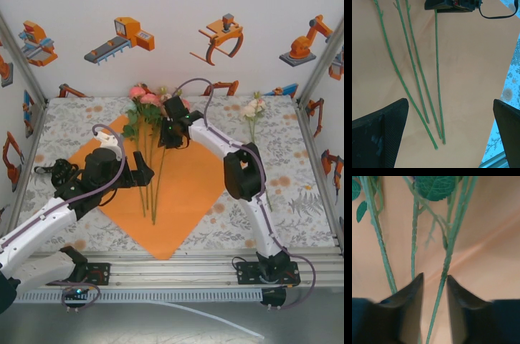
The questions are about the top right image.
How far in front of the tool tip does the paper at x=478, y=70 sit along the tool axis, ignoring sideways offset? (in millimetres)

195 mm

Side offset from my fingertips to the paper at x=478, y=70? (in millimetres)

right: 78 mm

